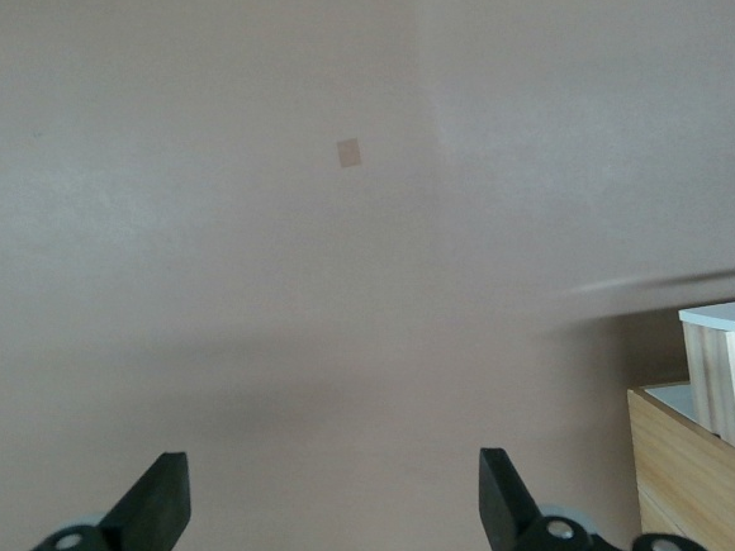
Prompt: Report the depth value at the cabinet located at (701, 471). (in cm) Reply in plain English.
Response: The camera is 42.6 cm from the cabinet located at (701, 471).

Prompt: How far away does the surface at (646, 451) sit from the point where this was shot? (in cm) Reply in plain English.
Response: Close to 52.9 cm.

Prompt: Please report the distance between the lens and the surface at (449, 362). (in cm) Reply in plain English.
Response: I'd say 57.1 cm.

